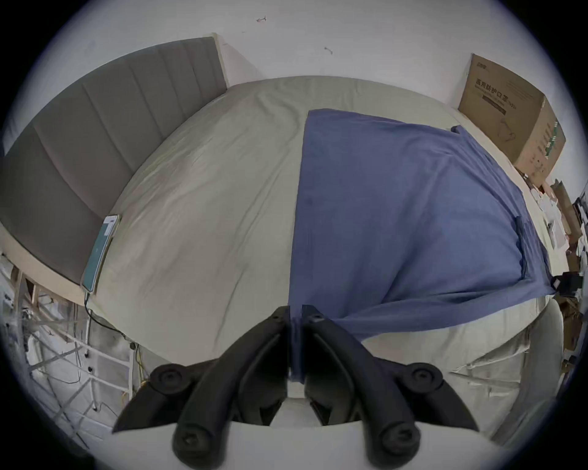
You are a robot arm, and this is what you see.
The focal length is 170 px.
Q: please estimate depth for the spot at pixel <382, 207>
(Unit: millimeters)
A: It's 196 mm away.
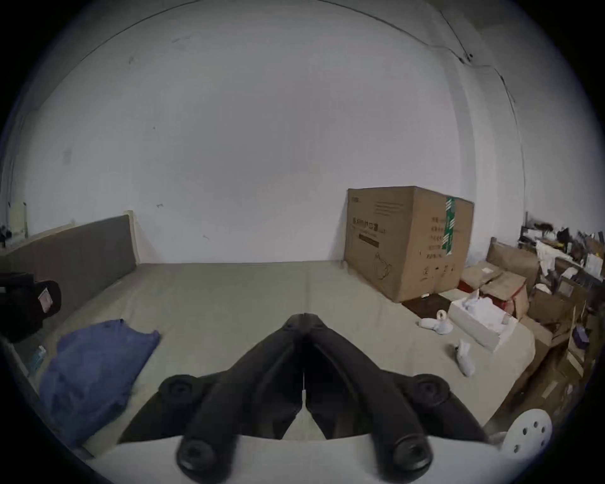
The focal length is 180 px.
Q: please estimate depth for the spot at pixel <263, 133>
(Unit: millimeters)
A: It's 945 mm away.
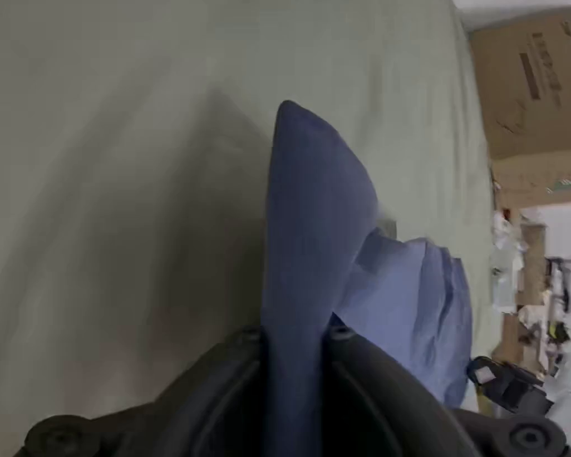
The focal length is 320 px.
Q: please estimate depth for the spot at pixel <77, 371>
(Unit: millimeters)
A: It's 89 mm away.
